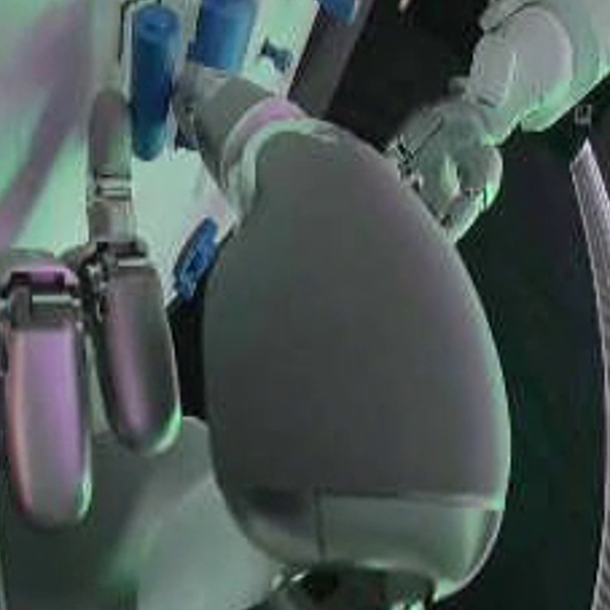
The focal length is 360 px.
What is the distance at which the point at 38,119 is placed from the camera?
8.9cm

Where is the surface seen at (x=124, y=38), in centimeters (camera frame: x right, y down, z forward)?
(-5.5, -6.9, 9.3)

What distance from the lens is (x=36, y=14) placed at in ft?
0.219

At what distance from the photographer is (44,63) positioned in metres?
0.079

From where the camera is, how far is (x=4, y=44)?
0.204 feet

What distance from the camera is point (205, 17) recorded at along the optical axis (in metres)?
0.112

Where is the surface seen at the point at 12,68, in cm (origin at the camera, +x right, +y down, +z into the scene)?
(-8.1, -5.3, 6.9)

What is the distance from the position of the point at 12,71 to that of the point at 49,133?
0.030 meters

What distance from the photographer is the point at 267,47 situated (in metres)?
0.212

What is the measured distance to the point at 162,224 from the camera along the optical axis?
0.244m

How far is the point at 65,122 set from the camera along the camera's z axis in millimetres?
102

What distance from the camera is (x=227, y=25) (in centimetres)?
11.6

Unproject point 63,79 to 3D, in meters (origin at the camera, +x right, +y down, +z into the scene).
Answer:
(-0.077, -0.059, 0.090)
